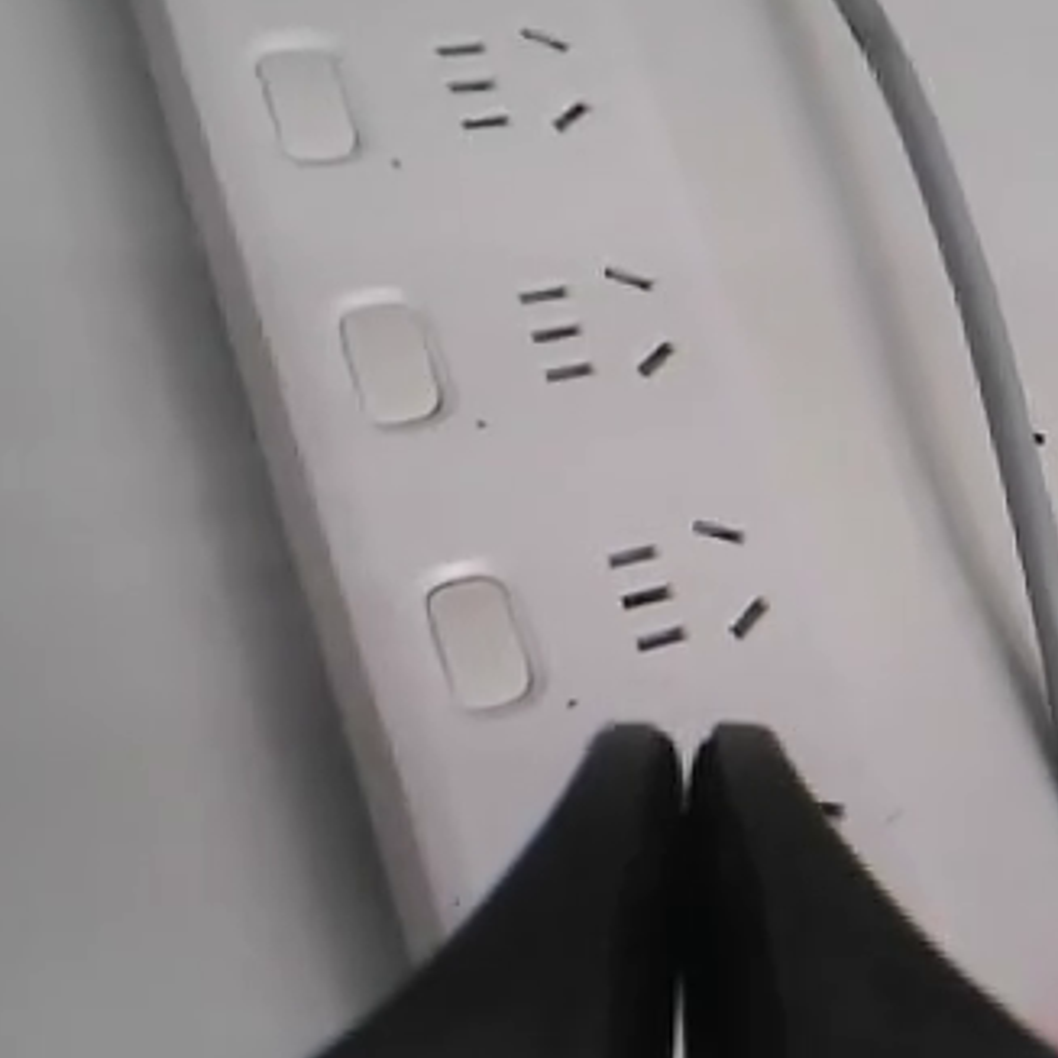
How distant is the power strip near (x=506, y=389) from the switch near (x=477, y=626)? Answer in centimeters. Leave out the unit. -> 3.5
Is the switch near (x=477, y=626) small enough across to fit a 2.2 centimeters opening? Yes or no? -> Yes.
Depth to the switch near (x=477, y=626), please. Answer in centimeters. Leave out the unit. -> 21.6
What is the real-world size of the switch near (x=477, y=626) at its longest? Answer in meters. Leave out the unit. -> 0.018
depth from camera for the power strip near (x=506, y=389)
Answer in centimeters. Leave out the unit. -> 22.8
